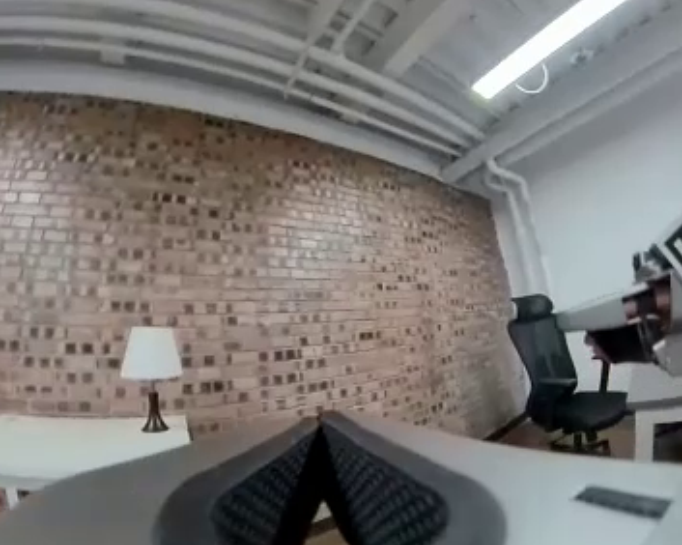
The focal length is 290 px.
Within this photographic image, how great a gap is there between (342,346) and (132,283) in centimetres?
109.3

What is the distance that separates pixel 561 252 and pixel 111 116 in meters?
3.44

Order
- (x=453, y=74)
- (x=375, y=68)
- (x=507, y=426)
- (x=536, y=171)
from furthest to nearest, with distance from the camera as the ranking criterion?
(x=536, y=171) > (x=507, y=426) > (x=453, y=74) > (x=375, y=68)

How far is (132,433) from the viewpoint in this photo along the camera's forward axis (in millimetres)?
738

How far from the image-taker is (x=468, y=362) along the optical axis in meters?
2.11

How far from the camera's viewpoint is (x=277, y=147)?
1652 mm

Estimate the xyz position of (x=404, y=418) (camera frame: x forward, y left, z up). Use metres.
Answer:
(1.656, -0.399, -0.880)

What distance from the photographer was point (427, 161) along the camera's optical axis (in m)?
2.49

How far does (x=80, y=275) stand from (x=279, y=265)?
3.066 ft

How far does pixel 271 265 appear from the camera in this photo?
144.6 cm

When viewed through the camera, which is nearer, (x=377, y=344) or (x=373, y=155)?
(x=377, y=344)

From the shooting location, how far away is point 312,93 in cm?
163.0

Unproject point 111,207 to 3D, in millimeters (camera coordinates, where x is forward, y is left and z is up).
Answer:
(1063, 1031, 299)

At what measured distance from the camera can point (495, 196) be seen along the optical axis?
2923 millimetres

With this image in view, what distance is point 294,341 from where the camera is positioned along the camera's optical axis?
55.70 inches

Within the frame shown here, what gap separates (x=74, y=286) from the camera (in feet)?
3.00

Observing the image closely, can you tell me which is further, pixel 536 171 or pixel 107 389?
pixel 536 171

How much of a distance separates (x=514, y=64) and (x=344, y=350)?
1852 millimetres

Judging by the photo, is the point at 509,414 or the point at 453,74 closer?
the point at 453,74

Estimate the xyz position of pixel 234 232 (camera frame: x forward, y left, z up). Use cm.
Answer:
(138.0, 52.7, 20.0)

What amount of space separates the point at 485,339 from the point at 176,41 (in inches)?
113.82

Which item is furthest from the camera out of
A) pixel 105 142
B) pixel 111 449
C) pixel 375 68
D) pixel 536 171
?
pixel 536 171

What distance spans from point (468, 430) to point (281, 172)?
7.224ft
